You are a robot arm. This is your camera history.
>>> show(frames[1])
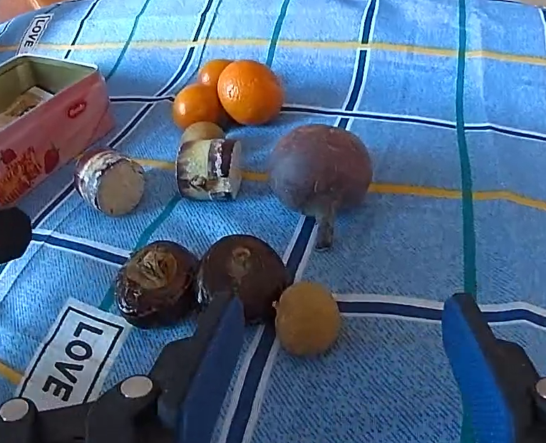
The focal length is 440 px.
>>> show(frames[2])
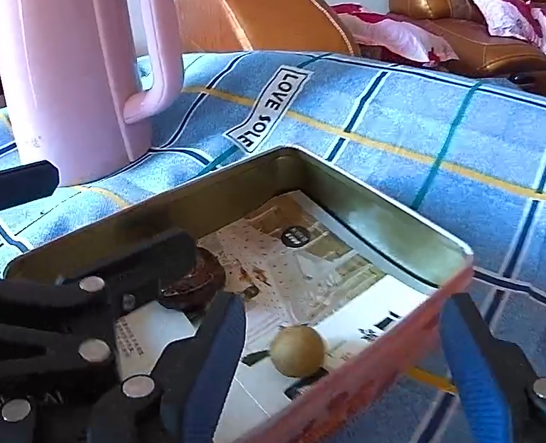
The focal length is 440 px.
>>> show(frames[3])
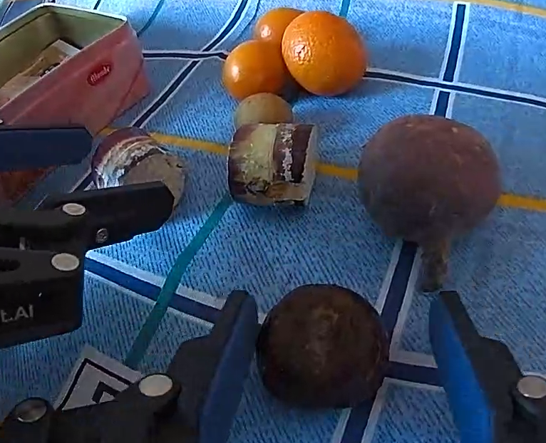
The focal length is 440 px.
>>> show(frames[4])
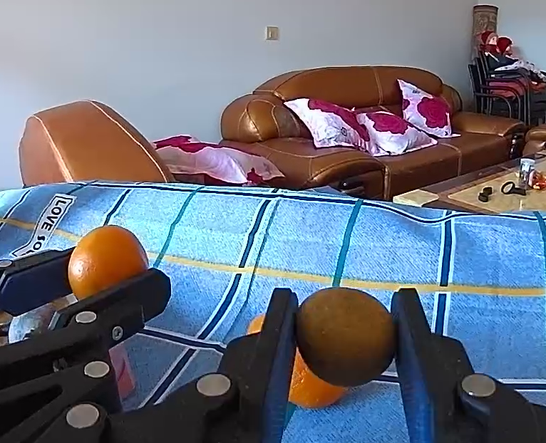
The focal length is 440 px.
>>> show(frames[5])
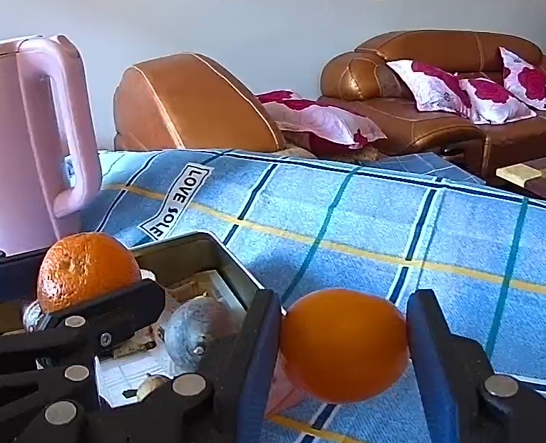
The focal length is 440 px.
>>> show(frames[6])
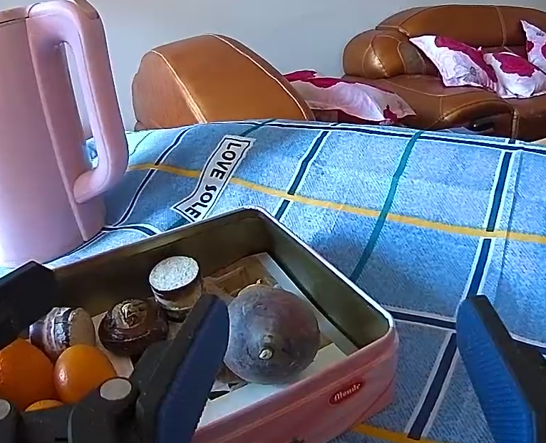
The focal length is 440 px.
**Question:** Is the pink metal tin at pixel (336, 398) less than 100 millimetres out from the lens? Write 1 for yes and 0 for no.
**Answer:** 0

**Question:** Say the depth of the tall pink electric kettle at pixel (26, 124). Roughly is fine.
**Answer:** 312 millimetres.

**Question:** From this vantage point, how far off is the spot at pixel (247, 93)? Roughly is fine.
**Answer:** 1082 millimetres.

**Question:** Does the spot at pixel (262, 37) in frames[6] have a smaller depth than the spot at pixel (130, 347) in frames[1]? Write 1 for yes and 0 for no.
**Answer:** 0

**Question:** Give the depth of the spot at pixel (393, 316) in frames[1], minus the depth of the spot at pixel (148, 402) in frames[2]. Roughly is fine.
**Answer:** 92 millimetres.

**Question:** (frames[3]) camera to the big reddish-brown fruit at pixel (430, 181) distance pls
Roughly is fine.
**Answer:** 128 millimetres.

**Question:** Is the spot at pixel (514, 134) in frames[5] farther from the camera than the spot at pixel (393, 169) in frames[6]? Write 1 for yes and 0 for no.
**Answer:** 1

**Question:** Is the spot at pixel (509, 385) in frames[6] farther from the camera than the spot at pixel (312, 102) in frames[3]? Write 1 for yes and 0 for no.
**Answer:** 0

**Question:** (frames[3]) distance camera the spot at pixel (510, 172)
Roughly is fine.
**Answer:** 166 millimetres.

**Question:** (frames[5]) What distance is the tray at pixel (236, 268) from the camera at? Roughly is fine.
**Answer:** 306 millimetres.

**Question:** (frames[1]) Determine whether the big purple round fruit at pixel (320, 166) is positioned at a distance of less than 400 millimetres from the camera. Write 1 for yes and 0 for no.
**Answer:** 1

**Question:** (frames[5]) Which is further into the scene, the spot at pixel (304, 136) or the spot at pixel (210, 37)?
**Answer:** The spot at pixel (210, 37).

